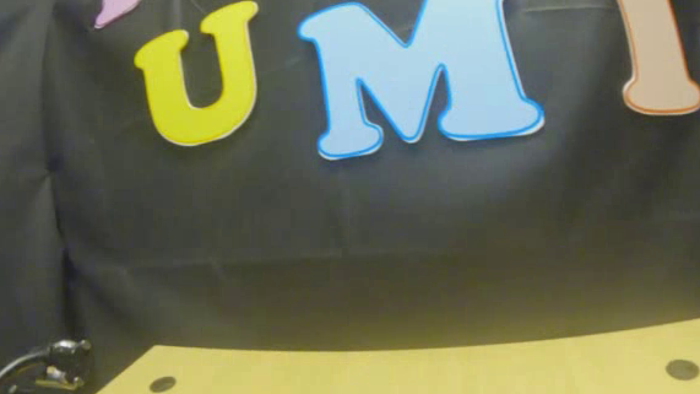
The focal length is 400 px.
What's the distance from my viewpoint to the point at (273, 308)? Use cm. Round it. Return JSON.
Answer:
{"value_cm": 71}
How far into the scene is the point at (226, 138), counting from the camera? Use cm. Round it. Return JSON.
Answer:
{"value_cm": 71}
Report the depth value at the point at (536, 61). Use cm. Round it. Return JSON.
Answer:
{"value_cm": 51}
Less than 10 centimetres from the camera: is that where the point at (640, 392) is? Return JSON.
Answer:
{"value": false}
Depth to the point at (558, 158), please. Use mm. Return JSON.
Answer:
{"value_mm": 524}
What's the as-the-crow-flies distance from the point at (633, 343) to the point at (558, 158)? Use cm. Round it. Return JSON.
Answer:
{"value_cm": 36}
